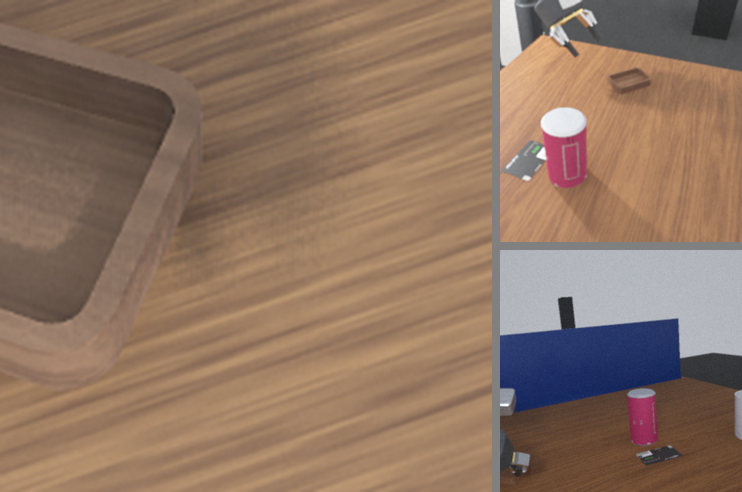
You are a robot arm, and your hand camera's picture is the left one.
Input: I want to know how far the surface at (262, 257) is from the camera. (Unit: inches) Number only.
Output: 8.0
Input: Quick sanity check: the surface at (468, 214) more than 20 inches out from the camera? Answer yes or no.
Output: No.
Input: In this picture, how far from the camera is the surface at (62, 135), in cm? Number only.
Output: 21.2
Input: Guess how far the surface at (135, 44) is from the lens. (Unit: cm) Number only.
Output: 23.0
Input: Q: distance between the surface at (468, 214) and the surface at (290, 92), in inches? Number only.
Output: 1.8
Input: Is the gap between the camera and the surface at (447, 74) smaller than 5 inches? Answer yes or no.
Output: No.
